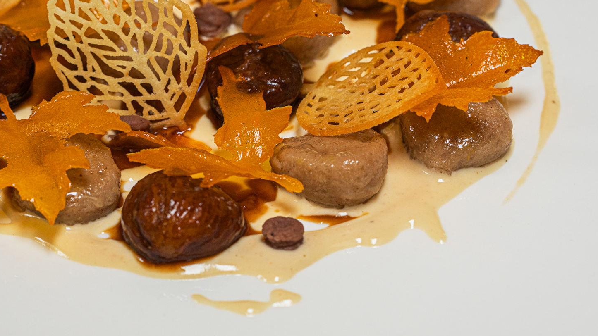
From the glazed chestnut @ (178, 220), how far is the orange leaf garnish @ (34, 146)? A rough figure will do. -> Around 39 mm, point to point.
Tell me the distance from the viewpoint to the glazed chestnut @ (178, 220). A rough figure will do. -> Around 315 mm.
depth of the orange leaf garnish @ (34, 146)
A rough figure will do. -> Looks like 328 mm.
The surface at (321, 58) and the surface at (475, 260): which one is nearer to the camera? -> The surface at (475, 260) is closer.
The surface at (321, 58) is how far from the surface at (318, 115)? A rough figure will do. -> Somewhere around 34 mm.
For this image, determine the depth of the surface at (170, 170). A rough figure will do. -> It's 327 mm away.
